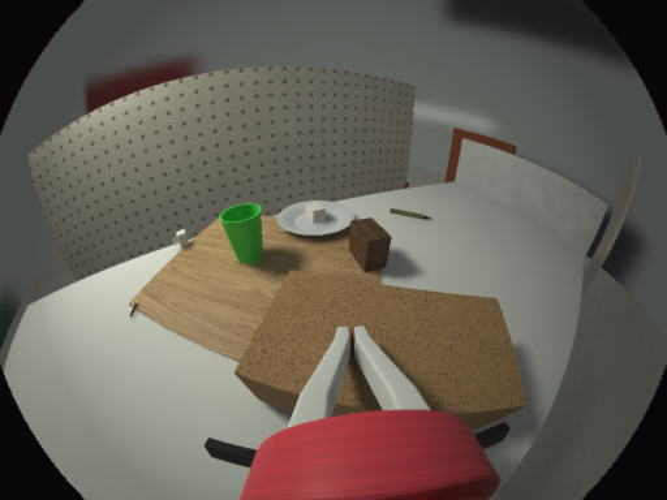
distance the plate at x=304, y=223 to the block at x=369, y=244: 22.0 cm
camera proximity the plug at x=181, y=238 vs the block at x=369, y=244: the block
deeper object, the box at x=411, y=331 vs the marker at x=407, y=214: the marker
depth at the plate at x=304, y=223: 51.7 cm
